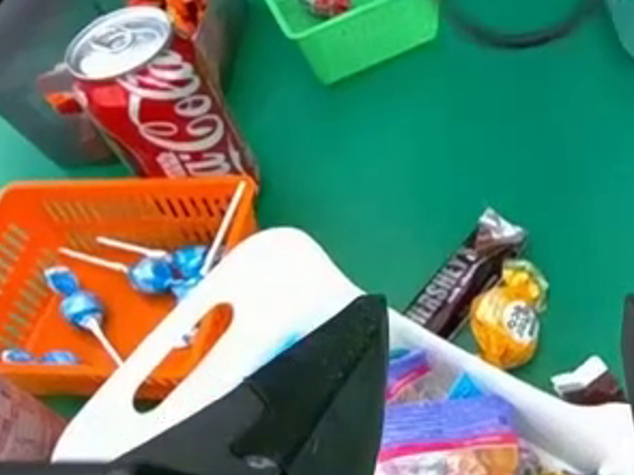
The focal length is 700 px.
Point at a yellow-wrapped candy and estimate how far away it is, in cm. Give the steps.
Pixel: (506, 310)
Opposite edges: (471, 305), (539, 320)
Size in the image = √((539 - 471)² + (320 - 305)²) = 70 px
True size ≈ 3.1 cm
Depth = focal length × true size / size in the image = 700 × 3.1 / 70 = 31.0 cm
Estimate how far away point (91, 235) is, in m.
0.405
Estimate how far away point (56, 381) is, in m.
0.318
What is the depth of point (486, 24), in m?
0.497
